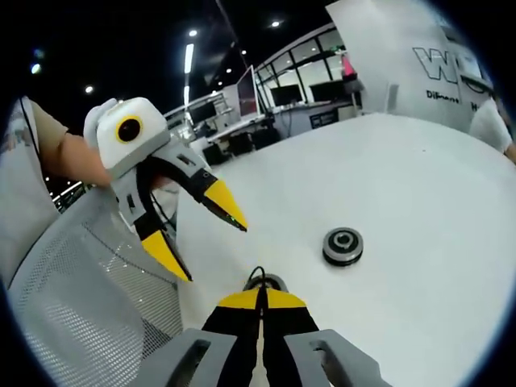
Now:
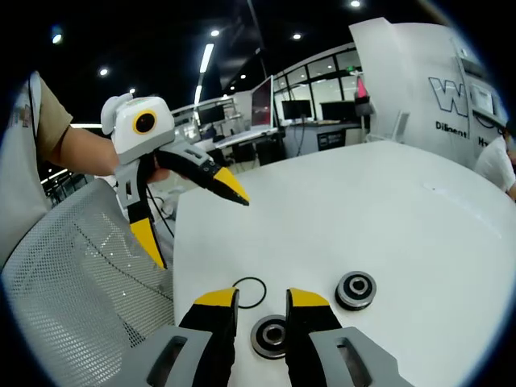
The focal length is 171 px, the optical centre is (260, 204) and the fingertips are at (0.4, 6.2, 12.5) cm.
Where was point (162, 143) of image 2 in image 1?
[154, 148]
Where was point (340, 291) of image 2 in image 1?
[325, 246]
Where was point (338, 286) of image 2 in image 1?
[324, 243]
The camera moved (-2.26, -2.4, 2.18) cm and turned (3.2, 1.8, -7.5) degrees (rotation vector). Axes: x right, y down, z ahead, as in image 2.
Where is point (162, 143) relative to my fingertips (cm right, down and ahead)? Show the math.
Same point in image 1: (154, 148)
Lens distortion: too large to triangulate
Estimated depth ~ 17.0 cm
Right of the camera ~ -11.6 cm
Down from the camera ~ -7.3 cm
From the fingertips = (right, down, depth) - fingertips = (-11.6, -7.3, 17.0) - (0.4, 6.2, 12.5) = (-12.0, -13.5, 4.5) cm
Between the fingers? no
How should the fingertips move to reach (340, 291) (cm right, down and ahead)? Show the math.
Same point in image 1: (325, 246)
Lens distortion: too large to triangulate
Estimated depth ~ 13.5 cm
Right of the camera ~ 7.7 cm
Down from the camera ~ 8.3 cm
From the fingertips = (right, down, depth) - fingertips = (7.7, 8.3, 13.5) - (0.4, 6.2, 12.5) = (7.3, 2.1, 1.0) cm
Between the fingers? no
